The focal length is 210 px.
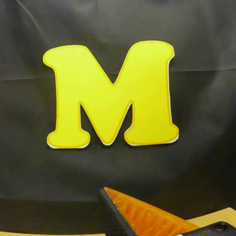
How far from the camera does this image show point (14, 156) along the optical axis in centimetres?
45.5

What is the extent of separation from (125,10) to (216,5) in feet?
1.019

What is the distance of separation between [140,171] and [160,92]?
0.221 meters

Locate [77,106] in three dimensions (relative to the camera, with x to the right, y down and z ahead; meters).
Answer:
(-0.092, -0.029, 0.470)

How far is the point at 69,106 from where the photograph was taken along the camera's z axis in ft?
1.533

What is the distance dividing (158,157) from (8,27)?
21.19 inches

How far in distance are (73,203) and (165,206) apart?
27.5 cm

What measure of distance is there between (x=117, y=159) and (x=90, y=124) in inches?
4.64

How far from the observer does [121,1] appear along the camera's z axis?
1.542ft

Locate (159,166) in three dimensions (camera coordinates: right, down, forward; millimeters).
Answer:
(113, 140, 520)

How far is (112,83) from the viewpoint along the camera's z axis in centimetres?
47.6

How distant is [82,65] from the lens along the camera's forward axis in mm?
463

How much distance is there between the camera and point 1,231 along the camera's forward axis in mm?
473

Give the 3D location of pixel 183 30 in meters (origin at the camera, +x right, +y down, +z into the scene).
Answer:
(0.192, -0.252, 0.497)

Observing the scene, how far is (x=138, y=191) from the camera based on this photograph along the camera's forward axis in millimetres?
516

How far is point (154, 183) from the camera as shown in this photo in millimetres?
523

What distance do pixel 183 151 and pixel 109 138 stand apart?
0.208 meters

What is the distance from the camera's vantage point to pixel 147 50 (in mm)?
483
